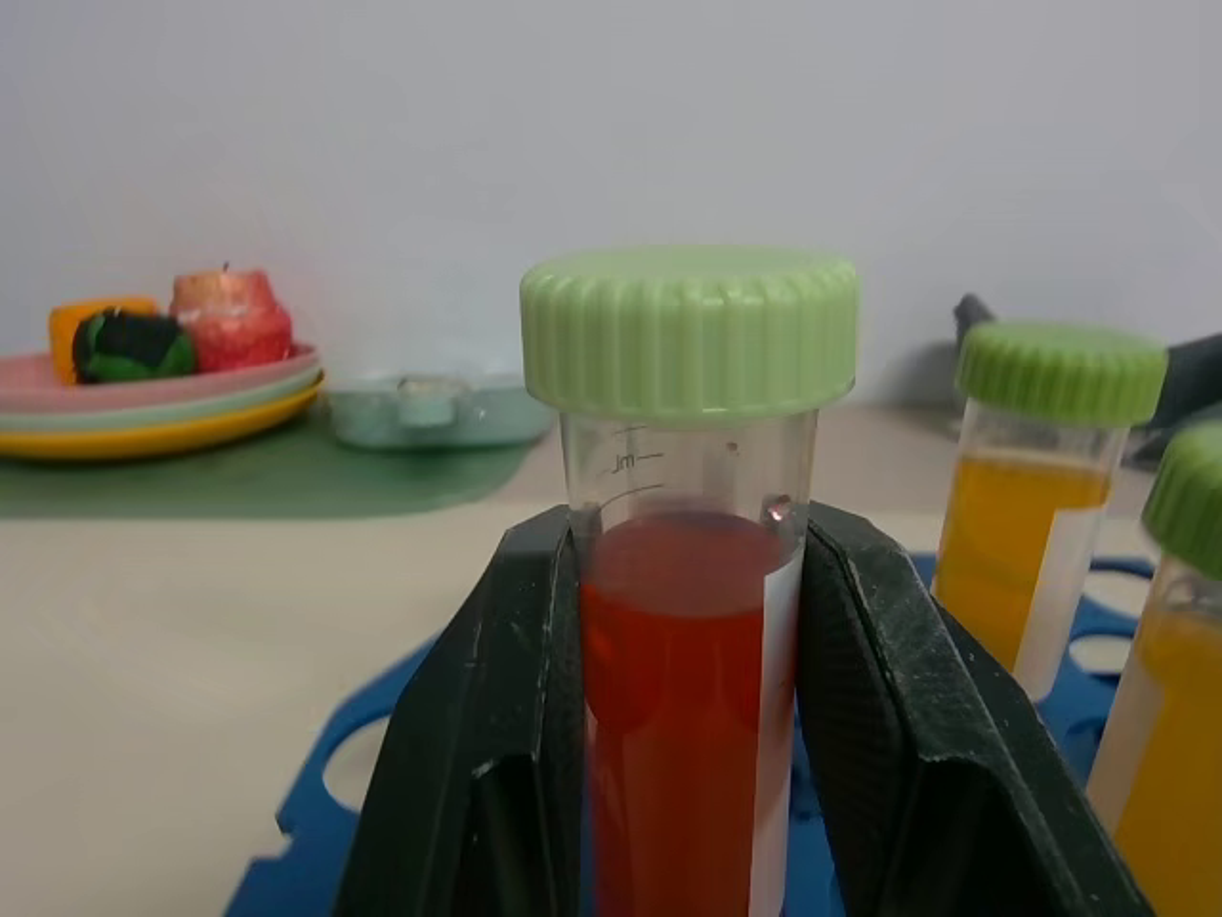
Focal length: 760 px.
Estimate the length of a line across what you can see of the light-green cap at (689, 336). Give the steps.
True span ≈ 3.3 cm
Edges: (524, 336), (856, 336)
Span in pixels = 856 − 524 = 332 px
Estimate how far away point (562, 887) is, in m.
0.07
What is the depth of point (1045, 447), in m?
0.15
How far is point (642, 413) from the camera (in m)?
0.07
